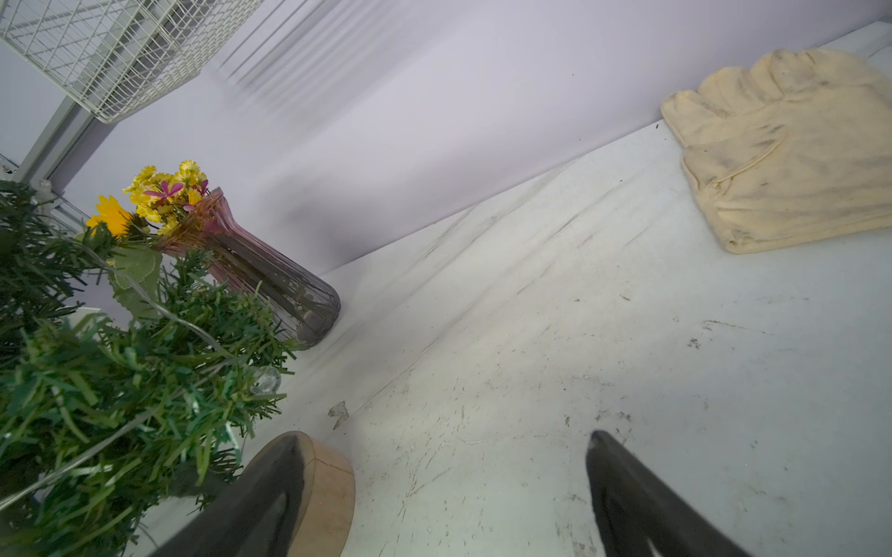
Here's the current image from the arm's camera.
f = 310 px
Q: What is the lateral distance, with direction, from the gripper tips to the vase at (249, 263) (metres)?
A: Approximately 0.245 metres left.
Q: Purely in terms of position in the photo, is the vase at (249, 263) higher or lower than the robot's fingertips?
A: The vase at (249, 263) is higher in the photo.
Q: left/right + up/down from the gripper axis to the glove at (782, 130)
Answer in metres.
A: It's 0.286 metres right and 0.070 metres up.
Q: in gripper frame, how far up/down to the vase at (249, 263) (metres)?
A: Go 0.080 metres down.
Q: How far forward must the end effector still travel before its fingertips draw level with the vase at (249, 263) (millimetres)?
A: 292 millimetres.
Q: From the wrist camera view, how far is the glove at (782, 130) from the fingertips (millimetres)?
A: About 370 millimetres straight-line.
